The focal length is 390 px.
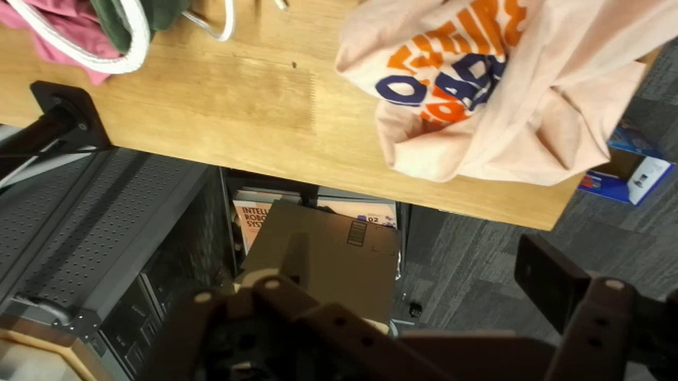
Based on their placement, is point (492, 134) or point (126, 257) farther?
point (126, 257)

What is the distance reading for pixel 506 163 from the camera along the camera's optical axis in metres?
0.349

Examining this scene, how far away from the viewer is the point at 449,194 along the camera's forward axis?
444mm

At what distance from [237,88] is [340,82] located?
114mm

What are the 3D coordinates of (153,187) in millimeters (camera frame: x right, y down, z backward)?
(-631, -18, -1312)

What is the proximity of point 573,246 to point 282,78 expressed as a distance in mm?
1360

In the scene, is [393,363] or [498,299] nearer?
[393,363]

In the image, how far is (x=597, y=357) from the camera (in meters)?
0.079

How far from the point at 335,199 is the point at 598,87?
0.724 metres

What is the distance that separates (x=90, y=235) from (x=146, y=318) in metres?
0.303

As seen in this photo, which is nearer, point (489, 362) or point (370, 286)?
point (489, 362)

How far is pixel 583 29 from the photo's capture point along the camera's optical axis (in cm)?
27.0

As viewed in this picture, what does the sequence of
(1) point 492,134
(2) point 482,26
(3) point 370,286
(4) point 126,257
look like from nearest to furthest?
(2) point 482,26, (1) point 492,134, (3) point 370,286, (4) point 126,257

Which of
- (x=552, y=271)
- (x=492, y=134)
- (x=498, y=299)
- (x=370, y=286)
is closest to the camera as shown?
(x=552, y=271)

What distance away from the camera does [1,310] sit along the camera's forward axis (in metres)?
0.881

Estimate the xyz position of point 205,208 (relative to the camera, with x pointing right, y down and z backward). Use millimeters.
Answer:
(-513, 59, -1480)

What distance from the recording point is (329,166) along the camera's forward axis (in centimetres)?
45.6

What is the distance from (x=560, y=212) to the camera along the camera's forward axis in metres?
0.423

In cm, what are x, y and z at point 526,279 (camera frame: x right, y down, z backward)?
(7.3, 3.4, -15.1)

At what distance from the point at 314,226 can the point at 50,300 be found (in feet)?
2.163

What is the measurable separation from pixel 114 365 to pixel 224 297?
1178 millimetres

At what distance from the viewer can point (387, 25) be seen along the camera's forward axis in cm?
29.4

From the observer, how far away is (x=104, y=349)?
0.988 metres
